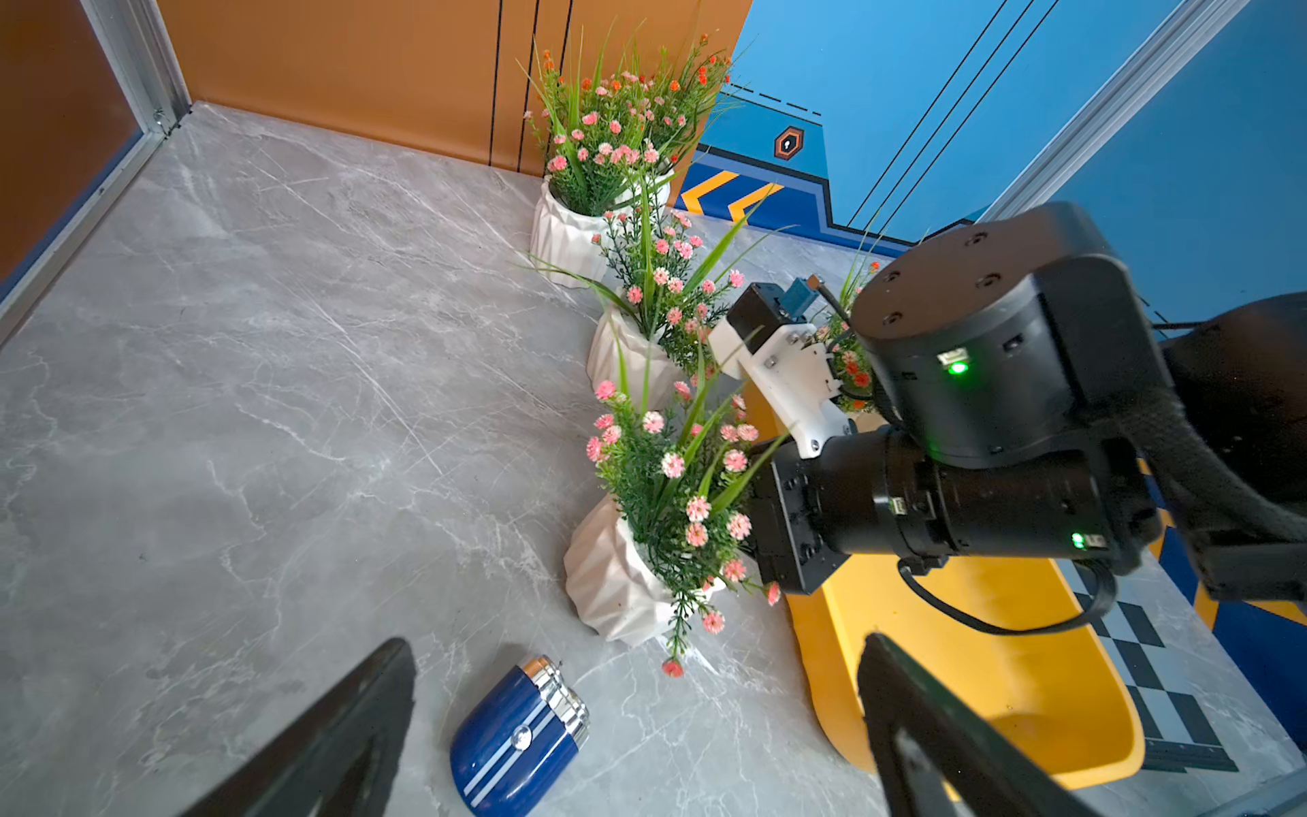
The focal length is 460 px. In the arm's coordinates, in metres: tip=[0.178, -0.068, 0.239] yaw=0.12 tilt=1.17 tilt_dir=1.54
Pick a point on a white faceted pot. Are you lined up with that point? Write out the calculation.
White faceted pot: pixel (619, 597)
Going straight down, the gripper lands at: (514, 742)
Gap right in the picture ≈ 0.047 m
Gap up in the picture ≈ 0.066 m
Picture right, in the arm's axes = (cos(yaw), sin(yaw)) = (cos(0.12), sin(0.12)) = (0.993, 0.120)
Picture up, in the arm's axes = (-sin(yaw), cos(yaw)) = (-0.120, 0.993)
Move = gap right × picture right + gap up × picture up = 0.047 × (0.993, 0.120) + 0.066 × (-0.120, 0.993) = (0.039, 0.071) m
Target = tip + move = (0.178, -0.068) + (0.039, 0.071) = (0.217, 0.003) m
Distance to move = √(0.039² + 0.071²) = 0.081 m
Lined up (within 0.02 m)? 0.081 ≥ 0.02, so no
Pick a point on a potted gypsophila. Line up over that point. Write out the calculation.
Potted gypsophila: pixel (651, 557)
Going straight down, the gripper lands at: (514, 742)
Gap right in the picture ≈ 0.054 m
Gap up in the picture ≈ 0.076 m
Picture right, in the arm's axes = (cos(yaw), sin(yaw)) = (cos(0.12), sin(0.12)) = (0.993, 0.120)
Picture up, in the arm's axes = (-sin(yaw), cos(yaw)) = (-0.120, 0.993)
Move = gap right × picture right + gap up × picture up = 0.054 × (0.993, 0.120) + 0.076 × (-0.120, 0.993) = (0.045, 0.082) m
Target = tip + move = (0.178, -0.068) + (0.045, 0.082) = (0.223, 0.014) m
Distance to move = √(0.045² + 0.082²) = 0.094 m
Already lined up (within 0.02 m)? 0.094 ≥ 0.02, so no
